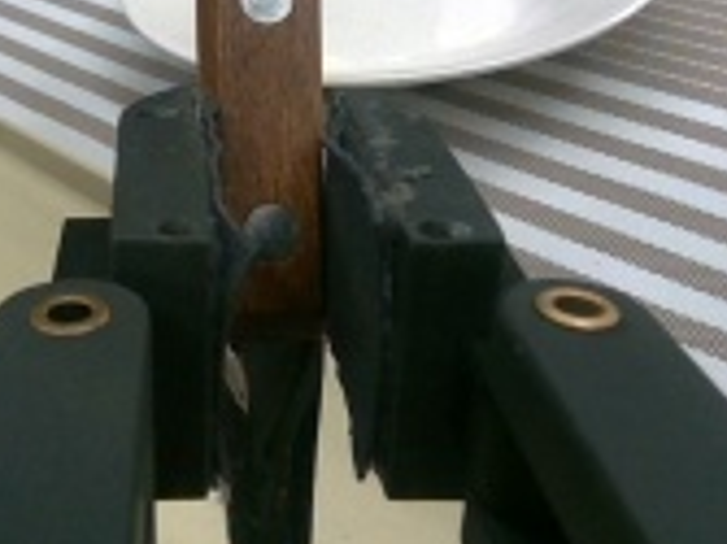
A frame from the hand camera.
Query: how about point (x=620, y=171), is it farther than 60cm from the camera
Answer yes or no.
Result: no
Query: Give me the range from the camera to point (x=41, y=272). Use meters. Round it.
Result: around 0.28m
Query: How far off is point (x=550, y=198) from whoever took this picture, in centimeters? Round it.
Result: around 31cm
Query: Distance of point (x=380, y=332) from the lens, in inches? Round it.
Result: around 3in
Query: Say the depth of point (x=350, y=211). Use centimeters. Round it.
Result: around 9cm
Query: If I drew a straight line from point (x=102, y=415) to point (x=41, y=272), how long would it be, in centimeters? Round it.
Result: around 24cm
